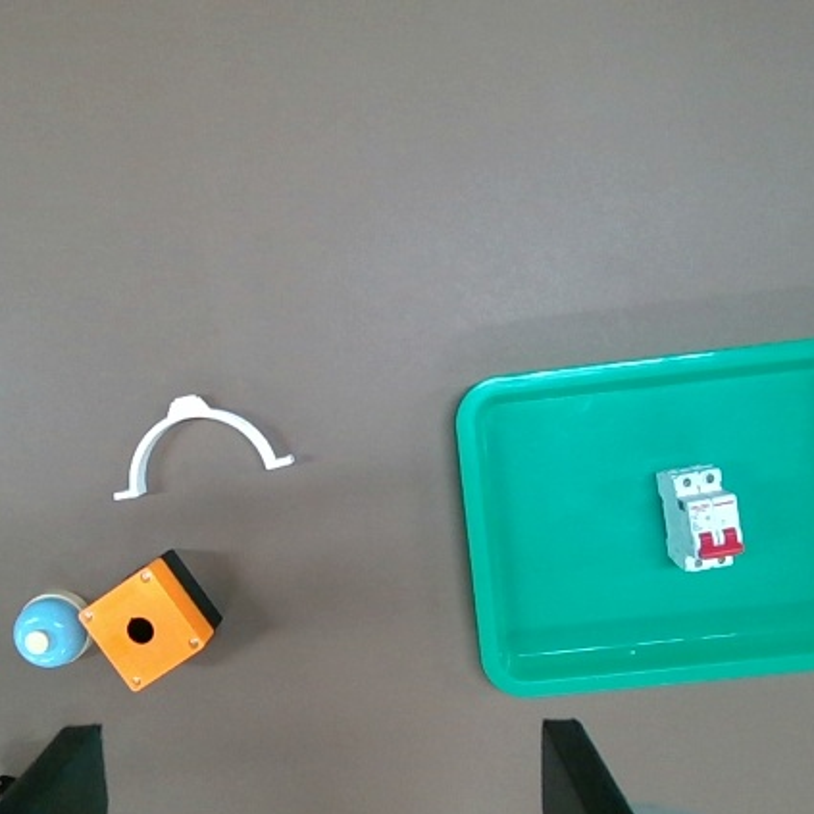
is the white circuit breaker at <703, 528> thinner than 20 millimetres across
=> no
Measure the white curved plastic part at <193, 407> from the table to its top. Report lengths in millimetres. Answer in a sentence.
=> The white curved plastic part at <193, 407> stands 20 millimetres high.
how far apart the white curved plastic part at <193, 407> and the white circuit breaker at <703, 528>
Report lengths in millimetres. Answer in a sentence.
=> As the crow flies, the white curved plastic part at <193, 407> to the white circuit breaker at <703, 528> is 402 millimetres.
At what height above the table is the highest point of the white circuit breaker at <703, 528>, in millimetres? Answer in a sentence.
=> Measured up from the table, the highest point of the white circuit breaker at <703, 528> is at 69 millimetres.
